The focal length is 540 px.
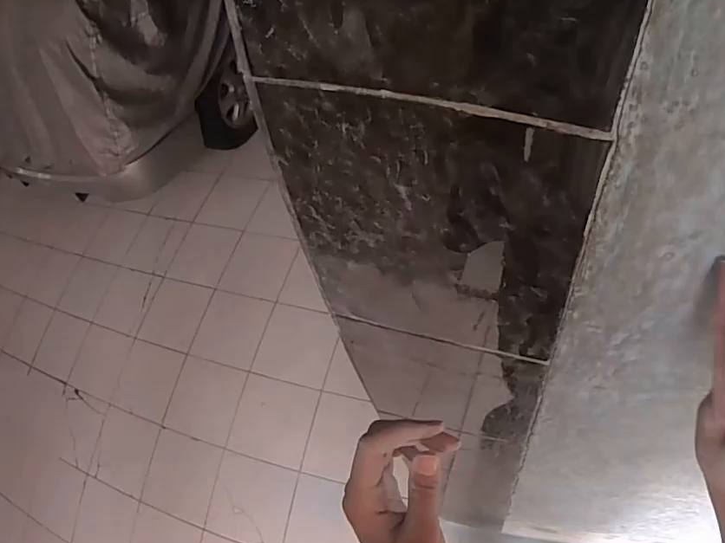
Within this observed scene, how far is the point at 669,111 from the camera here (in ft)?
0.646

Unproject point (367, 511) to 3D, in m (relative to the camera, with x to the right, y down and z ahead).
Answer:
(-0.006, 0.156, 0.330)

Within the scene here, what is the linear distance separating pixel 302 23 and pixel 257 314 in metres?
1.992

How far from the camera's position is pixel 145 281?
7.973 feet

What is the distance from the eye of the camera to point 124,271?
2.464 m

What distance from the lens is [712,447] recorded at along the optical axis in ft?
0.901

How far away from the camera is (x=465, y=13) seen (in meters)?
0.204

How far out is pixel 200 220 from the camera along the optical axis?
8.419 feet

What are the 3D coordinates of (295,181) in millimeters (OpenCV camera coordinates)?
(-46, -58, 348)

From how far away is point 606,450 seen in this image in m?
0.567

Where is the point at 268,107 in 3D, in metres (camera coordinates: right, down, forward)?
(-0.060, -0.092, 0.300)

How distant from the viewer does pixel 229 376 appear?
6.721 feet

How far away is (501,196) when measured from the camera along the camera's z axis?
285mm
